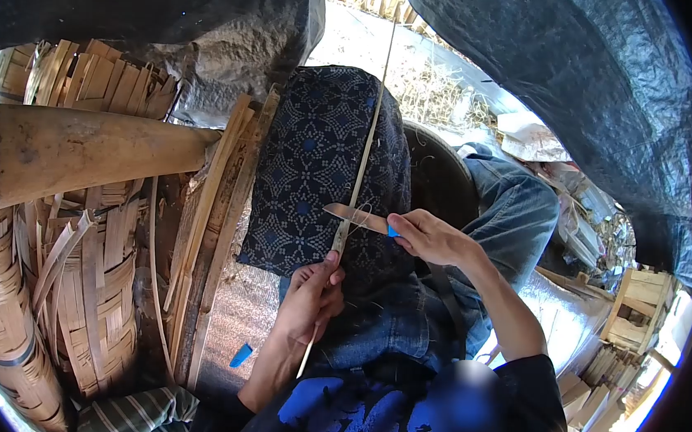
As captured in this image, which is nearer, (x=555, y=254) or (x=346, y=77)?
(x=346, y=77)

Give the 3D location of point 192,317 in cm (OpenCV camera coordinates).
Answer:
(-34.5, 24.5, 47.2)

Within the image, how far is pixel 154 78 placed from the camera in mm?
256

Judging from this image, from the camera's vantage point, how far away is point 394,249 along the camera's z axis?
0.348 m

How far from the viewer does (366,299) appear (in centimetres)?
33.2

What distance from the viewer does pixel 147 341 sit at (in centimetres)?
50.5

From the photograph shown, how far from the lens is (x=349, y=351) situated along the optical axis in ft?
0.946

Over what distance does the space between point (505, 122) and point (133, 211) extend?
4.473ft

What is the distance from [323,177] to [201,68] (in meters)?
0.542

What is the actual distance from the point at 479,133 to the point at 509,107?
220mm

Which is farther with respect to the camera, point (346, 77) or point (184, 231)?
point (184, 231)

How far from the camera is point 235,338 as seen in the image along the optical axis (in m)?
0.500

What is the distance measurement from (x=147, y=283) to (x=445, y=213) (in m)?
0.839

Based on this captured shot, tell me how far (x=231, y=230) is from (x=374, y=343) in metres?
0.324

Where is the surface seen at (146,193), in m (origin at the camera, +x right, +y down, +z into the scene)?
(-0.421, -0.039, 0.411)

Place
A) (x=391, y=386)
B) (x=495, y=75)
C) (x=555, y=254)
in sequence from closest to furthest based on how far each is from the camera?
(x=391, y=386) → (x=495, y=75) → (x=555, y=254)

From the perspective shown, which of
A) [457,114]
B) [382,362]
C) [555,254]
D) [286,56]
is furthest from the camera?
[555,254]

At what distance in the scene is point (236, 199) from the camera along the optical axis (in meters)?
0.425

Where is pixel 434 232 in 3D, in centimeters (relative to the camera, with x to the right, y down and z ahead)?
(11.3, 2.2, 31.0)

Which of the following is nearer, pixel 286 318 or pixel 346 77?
pixel 286 318

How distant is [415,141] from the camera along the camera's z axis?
0.639 m

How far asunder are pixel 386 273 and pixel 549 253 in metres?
1.438

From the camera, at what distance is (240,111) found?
1.231ft
